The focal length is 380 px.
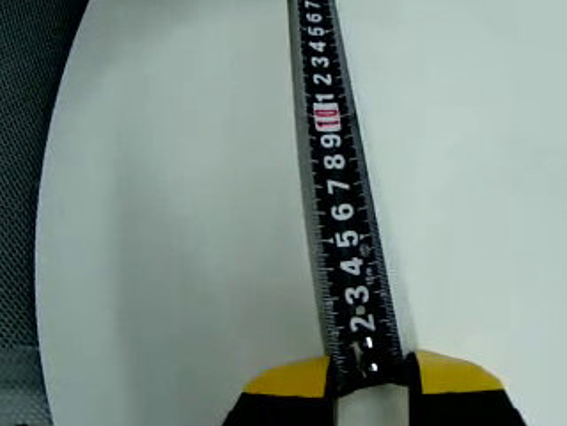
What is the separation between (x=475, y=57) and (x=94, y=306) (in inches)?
8.61

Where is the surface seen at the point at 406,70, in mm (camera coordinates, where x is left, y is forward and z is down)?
(-54, 155, -65)

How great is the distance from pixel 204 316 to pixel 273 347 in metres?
0.031

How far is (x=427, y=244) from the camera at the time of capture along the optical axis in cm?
13.3

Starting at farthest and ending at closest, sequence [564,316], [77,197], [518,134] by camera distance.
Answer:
[77,197] > [518,134] > [564,316]

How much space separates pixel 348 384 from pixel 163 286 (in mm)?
89

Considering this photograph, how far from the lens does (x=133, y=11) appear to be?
8.63 inches

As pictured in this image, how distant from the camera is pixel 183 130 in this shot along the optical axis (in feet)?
0.575

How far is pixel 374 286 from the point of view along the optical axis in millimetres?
119

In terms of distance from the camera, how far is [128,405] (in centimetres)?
14.7

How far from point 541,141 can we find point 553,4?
97 millimetres

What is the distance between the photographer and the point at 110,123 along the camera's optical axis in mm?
191

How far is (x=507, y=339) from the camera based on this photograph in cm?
11.6

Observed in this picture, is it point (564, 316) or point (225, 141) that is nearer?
point (564, 316)

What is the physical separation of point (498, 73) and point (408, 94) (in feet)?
0.152

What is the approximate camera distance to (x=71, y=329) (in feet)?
0.538

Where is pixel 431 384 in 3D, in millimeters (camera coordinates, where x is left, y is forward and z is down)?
(-36, 85, 46)

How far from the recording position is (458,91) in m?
0.146

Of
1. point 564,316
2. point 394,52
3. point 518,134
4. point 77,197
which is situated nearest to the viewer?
point 564,316

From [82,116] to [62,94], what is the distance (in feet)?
0.118

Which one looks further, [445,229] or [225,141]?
[225,141]

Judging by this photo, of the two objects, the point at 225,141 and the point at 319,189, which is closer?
the point at 319,189

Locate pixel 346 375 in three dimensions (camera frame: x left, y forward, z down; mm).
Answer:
(-17, 108, 51)
